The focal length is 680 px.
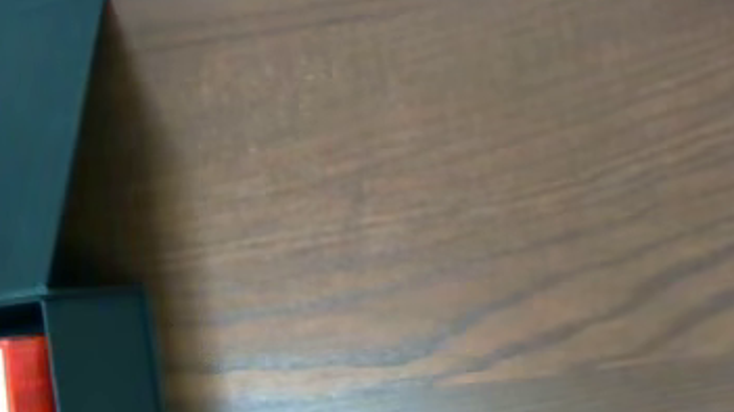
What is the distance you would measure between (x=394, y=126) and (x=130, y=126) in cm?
14.6

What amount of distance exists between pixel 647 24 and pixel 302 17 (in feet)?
0.564

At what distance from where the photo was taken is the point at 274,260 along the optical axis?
1.166ft

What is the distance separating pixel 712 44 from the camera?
31.8cm

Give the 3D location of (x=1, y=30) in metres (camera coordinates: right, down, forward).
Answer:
(-0.202, -0.096, 0.388)

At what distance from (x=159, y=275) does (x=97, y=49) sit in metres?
0.129

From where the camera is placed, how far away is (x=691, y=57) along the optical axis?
0.320 metres

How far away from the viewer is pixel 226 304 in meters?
0.359

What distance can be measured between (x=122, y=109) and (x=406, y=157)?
0.525ft

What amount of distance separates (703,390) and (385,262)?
0.163 m

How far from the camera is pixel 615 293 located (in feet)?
1.045

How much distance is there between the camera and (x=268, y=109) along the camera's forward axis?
362 millimetres

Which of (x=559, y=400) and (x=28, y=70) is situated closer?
(x=559, y=400)

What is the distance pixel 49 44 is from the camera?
0.372m

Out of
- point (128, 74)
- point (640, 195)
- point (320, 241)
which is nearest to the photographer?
point (640, 195)

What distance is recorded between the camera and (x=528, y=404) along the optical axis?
12.72 inches

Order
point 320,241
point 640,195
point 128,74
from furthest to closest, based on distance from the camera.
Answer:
1. point 128,74
2. point 320,241
3. point 640,195

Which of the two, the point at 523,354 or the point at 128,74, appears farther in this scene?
the point at 128,74

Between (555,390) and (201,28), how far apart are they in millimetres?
262

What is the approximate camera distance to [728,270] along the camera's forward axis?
30.9cm

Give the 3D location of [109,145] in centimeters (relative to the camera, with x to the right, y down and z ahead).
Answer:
(-14.0, -3.3, 38.0)

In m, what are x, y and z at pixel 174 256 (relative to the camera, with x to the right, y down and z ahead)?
(-0.103, 0.027, 0.367)
